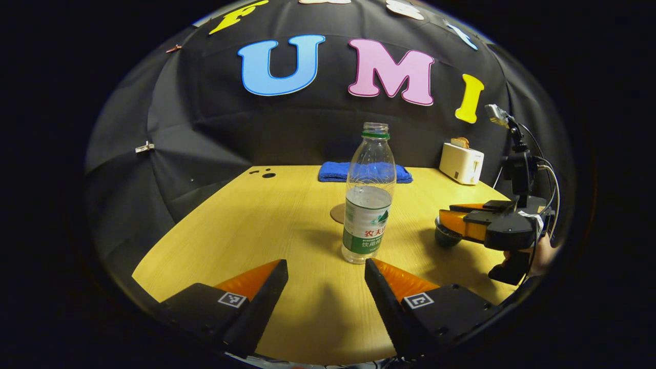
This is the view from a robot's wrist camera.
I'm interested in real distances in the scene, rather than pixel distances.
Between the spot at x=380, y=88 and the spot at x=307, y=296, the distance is sixty-five centimetres.
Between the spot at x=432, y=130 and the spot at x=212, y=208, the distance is eighty-three centimetres.
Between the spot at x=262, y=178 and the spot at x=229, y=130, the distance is twenty-seven centimetres.
